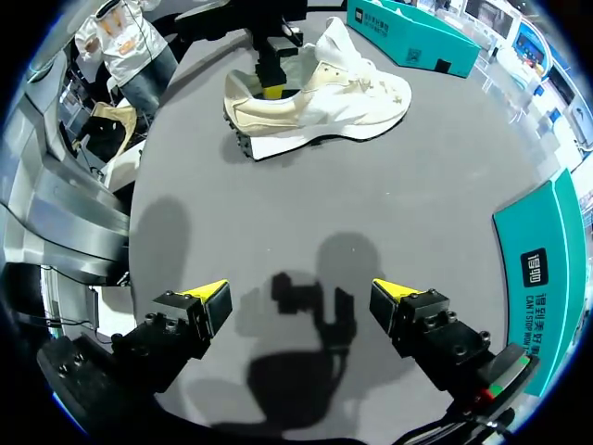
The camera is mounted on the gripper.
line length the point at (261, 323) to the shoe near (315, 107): 25.7 cm
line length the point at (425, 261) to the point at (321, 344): 16.1 cm
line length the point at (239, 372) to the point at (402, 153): 37.6 cm
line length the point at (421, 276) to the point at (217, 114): 41.7 cm
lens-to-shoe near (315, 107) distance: 20.3 cm
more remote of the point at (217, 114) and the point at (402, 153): the point at (217, 114)
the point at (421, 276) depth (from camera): 20.1 cm
